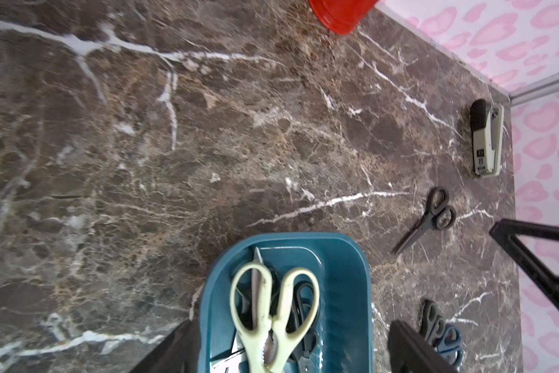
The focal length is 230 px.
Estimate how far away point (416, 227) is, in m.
0.381
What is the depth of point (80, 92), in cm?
18.5
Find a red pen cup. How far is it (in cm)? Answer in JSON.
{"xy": [340, 14], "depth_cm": 29.7}
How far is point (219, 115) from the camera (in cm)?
23.7
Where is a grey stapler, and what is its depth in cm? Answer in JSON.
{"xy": [487, 114], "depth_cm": 47.4}
